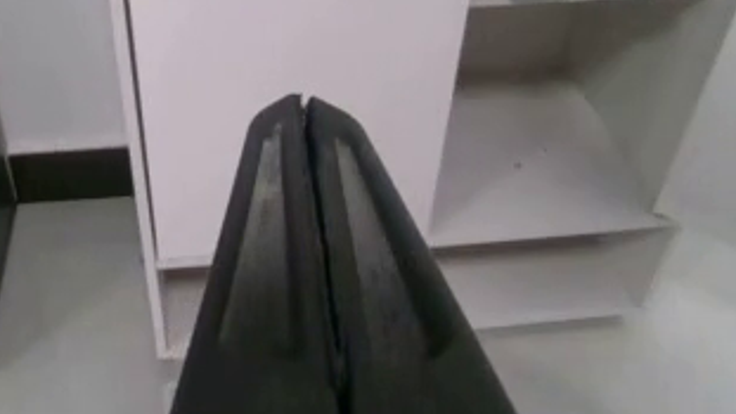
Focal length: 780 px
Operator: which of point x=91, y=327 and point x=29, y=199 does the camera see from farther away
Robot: point x=29, y=199
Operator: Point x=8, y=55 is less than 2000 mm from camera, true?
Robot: yes
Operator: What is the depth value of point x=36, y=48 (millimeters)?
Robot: 800 mm
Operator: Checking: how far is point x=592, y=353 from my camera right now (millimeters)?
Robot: 847 mm
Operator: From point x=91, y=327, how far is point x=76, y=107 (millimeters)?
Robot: 262 mm
